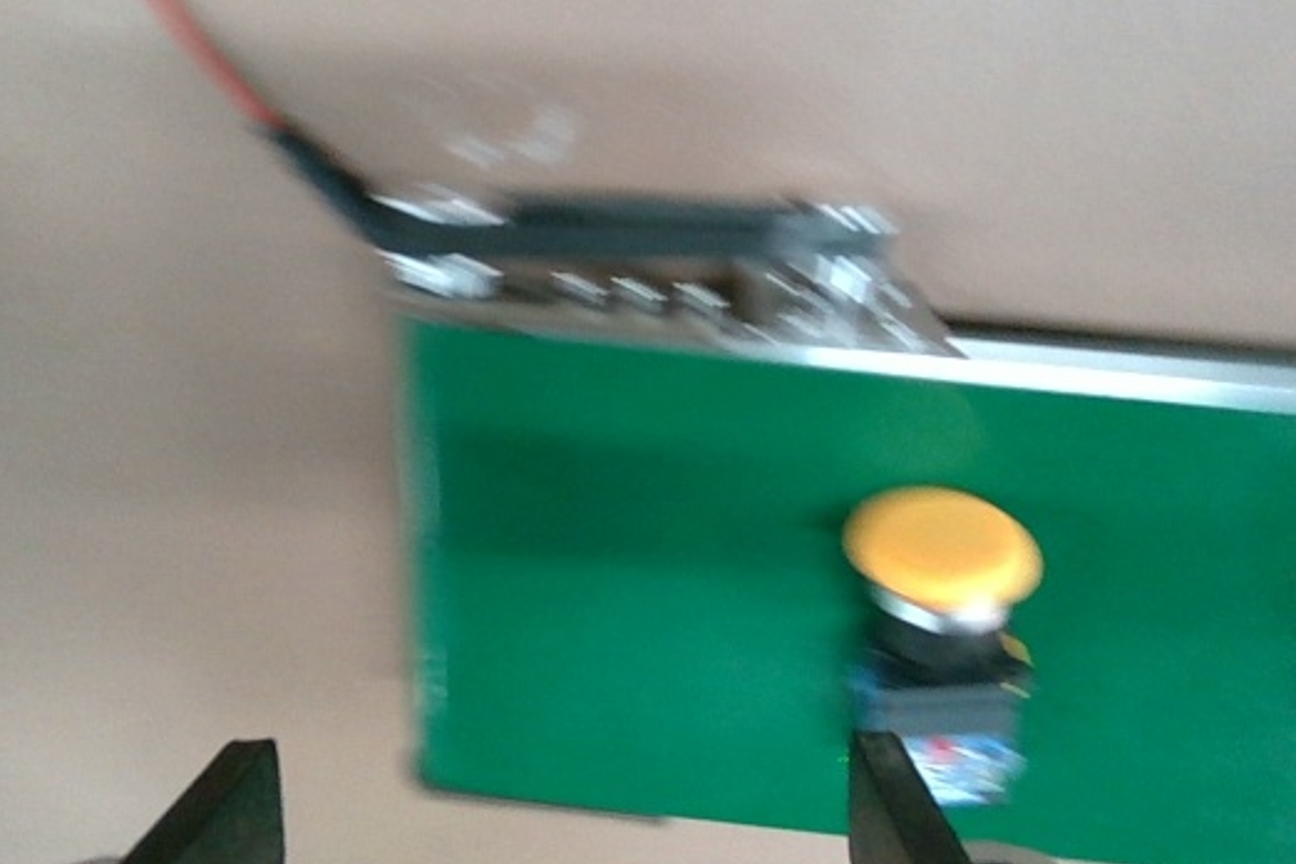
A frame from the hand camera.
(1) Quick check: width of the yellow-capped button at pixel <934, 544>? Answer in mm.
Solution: 29 millimetres
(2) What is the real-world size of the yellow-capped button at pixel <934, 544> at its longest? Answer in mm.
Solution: Best guess, 48 millimetres.
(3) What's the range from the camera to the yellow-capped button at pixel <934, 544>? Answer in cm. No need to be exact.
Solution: Estimated at 23 centimetres.
